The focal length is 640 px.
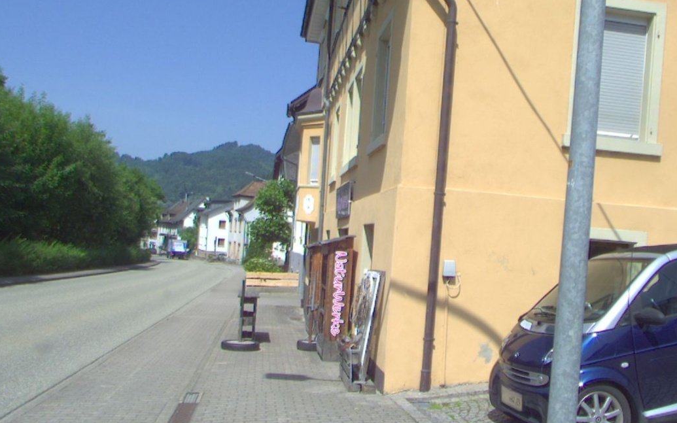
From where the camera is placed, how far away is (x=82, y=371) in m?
8.04

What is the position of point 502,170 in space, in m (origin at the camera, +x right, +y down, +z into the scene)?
(1.95, -0.47, 7.61)

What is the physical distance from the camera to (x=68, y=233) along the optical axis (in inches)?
1785

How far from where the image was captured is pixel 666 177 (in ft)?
25.8

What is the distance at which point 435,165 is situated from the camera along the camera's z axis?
7.50 m

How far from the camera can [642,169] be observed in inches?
308

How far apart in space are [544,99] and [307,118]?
12.1 m

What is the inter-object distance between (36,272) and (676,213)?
29.8 metres

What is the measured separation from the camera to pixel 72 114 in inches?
1678

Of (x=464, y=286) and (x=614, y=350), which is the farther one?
(x=464, y=286)

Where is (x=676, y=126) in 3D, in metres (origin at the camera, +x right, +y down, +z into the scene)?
(4.22, -1.02, 7.91)

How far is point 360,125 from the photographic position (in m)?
12.2

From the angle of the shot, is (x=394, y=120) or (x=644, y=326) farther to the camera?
(x=394, y=120)

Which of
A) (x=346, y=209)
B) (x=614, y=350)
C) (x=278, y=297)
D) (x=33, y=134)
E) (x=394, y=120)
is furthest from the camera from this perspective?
(x=33, y=134)

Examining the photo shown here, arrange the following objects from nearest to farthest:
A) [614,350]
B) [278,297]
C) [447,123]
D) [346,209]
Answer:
[614,350] → [447,123] → [346,209] → [278,297]

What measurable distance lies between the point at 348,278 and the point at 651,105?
4.83 meters

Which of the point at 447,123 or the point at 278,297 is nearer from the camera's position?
the point at 447,123

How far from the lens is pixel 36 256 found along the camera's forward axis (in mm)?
30649

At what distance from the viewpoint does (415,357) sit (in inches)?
289

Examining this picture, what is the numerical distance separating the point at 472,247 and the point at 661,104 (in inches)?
117

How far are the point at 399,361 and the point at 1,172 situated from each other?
102 ft

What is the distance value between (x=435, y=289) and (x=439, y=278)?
0.22 m

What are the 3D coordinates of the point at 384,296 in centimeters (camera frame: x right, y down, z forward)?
(57, 99, 770)
